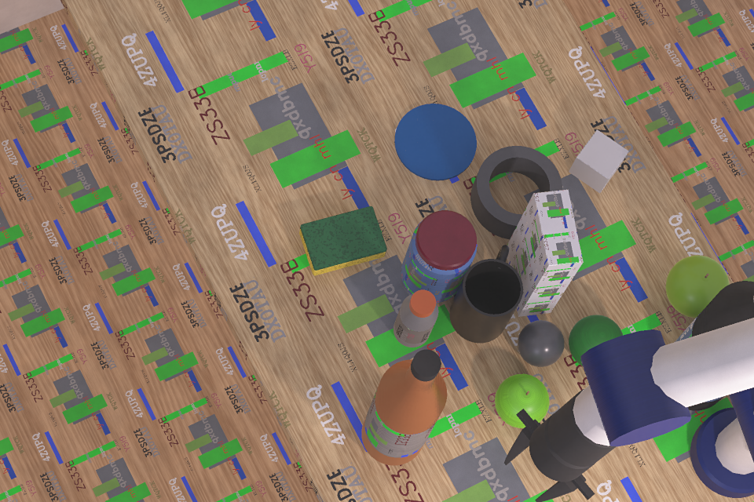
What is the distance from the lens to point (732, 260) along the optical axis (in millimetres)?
3276

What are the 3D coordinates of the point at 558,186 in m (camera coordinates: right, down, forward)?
(0.224, -0.080, 2.239)

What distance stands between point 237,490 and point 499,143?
987 millimetres

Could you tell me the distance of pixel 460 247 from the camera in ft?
6.92

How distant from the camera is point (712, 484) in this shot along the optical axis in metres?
2.16

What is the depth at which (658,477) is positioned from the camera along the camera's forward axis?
7.138ft

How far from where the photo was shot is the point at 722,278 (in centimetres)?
220.2

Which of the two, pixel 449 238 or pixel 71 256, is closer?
pixel 449 238

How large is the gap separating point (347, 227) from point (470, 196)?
17.0 centimetres

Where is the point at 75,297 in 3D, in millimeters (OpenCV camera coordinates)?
(-520, 81, 3117)

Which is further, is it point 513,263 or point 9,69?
point 9,69

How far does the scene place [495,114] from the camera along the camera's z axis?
7.601ft

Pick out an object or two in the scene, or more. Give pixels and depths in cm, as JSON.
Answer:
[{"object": "bottle", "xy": [415, 318], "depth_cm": 211.6}, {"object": "coaster", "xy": [435, 142], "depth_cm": 229.0}]

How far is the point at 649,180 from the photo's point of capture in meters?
2.31

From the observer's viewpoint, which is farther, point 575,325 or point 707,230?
point 707,230

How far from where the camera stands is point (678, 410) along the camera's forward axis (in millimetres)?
1670

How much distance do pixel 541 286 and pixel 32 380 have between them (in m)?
1.23

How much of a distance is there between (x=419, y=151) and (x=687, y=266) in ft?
1.20
